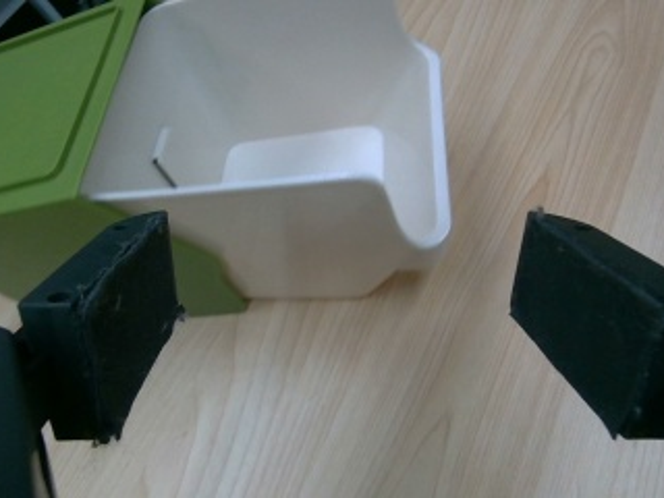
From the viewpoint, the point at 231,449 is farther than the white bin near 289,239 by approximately 3.3 centimetres.
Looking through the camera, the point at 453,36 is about 33.9 centimetres away.
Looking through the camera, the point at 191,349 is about 26.5 centimetres away.
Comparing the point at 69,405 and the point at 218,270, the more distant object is the point at 218,270.
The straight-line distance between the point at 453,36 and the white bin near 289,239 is 23.7 centimetres.
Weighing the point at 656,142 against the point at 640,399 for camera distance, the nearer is the point at 640,399.
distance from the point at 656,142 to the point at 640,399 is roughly 23.7 centimetres
